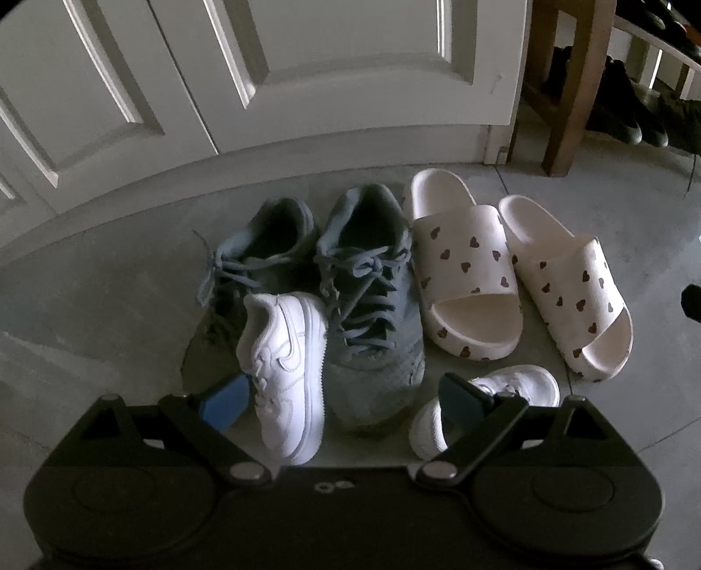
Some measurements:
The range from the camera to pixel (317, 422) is 0.265 meters.
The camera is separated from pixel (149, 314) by 0.377 meters.
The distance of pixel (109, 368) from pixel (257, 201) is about 0.324 meters.
